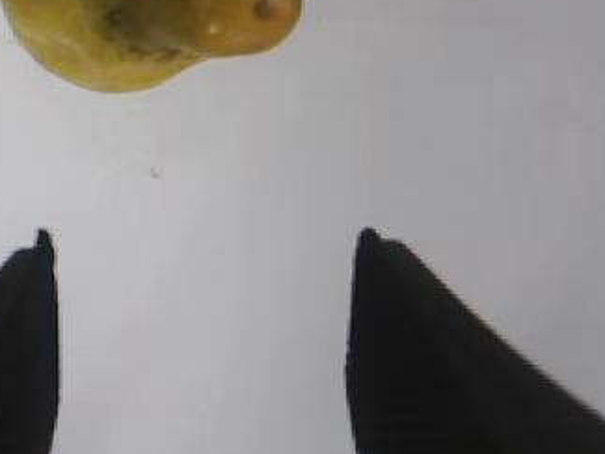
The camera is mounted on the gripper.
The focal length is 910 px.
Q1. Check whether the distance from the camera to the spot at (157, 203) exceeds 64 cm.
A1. No.

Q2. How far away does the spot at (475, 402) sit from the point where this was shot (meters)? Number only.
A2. 0.085

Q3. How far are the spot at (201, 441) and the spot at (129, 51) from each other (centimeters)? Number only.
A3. 16.3

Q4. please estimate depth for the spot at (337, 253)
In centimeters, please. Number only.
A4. 29.4

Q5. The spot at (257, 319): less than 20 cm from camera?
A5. No.

